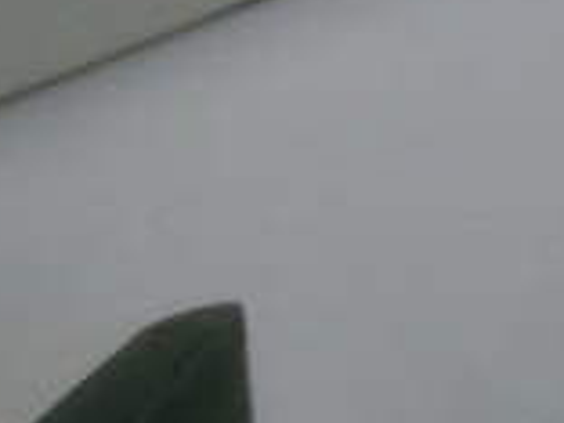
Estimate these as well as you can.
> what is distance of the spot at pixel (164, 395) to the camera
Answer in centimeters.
7.7 centimeters
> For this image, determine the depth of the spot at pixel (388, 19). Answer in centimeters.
39.3 centimeters
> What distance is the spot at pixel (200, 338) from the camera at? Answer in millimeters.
88 millimeters
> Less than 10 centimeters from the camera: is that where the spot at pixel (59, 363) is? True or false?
False
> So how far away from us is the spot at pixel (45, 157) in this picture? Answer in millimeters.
350 millimeters
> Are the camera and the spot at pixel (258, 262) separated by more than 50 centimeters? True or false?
False
